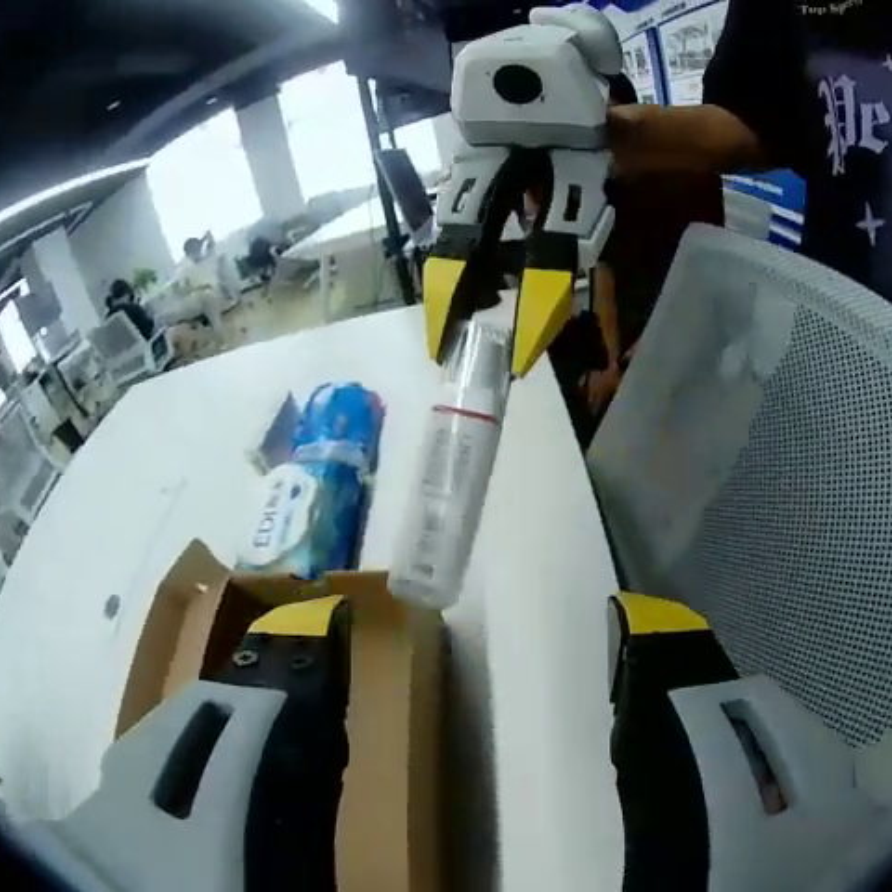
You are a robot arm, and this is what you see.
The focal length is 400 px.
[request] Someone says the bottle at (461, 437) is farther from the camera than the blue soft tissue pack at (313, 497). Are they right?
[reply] No.
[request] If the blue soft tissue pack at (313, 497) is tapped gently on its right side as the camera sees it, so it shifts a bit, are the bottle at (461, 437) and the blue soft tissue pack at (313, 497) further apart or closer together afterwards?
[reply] Further apart.
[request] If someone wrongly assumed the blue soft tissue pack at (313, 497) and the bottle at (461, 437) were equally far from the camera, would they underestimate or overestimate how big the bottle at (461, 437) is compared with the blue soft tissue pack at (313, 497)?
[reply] Overestimate.
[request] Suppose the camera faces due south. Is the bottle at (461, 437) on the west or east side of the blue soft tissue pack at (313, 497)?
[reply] West.
